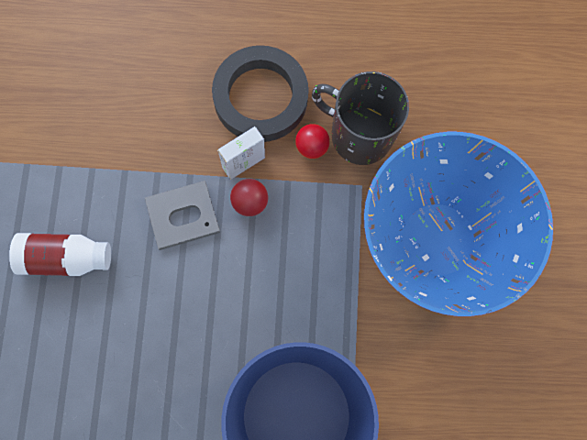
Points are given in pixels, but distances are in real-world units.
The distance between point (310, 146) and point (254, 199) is 9.0 centimeters.
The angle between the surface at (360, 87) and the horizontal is 89 degrees.
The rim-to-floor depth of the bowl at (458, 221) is 9.1 centimeters.
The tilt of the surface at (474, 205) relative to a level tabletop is 54 degrees.
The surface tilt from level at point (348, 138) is 89 degrees.
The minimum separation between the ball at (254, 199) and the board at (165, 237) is 2.3 centimeters.
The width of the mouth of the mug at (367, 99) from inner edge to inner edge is 7.4 centimeters.
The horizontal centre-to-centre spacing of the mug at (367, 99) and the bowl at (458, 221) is 15.2 centimeters.
